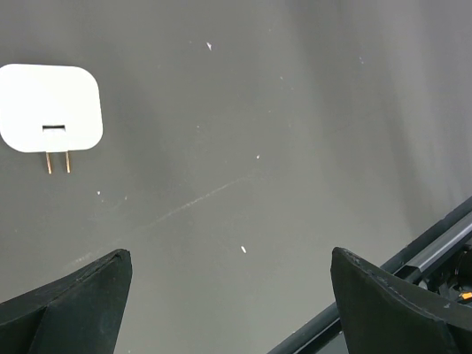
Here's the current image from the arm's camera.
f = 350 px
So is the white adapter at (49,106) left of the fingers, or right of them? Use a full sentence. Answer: To grasp the white adapter at (49,106), the jaws have to slide left.
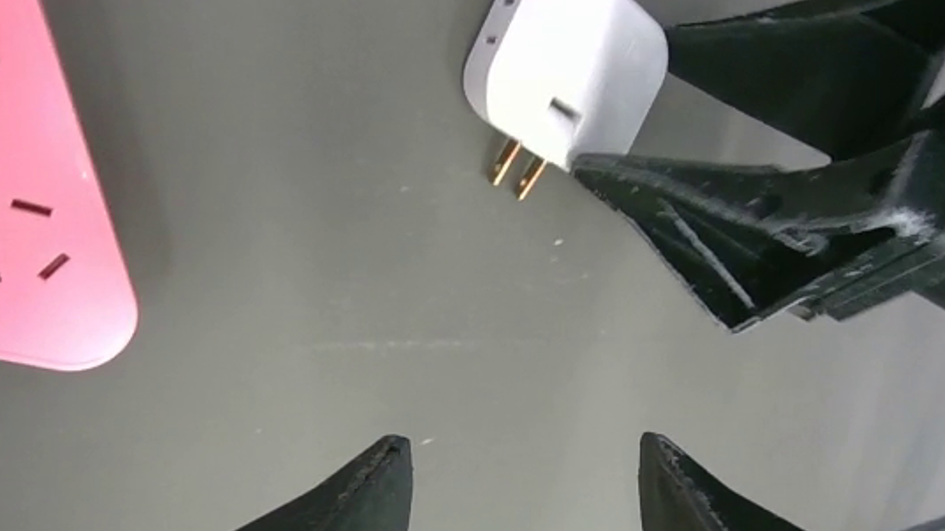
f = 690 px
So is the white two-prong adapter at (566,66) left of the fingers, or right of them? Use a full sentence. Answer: To grasp the white two-prong adapter at (566,66), the jaws have to slide right.
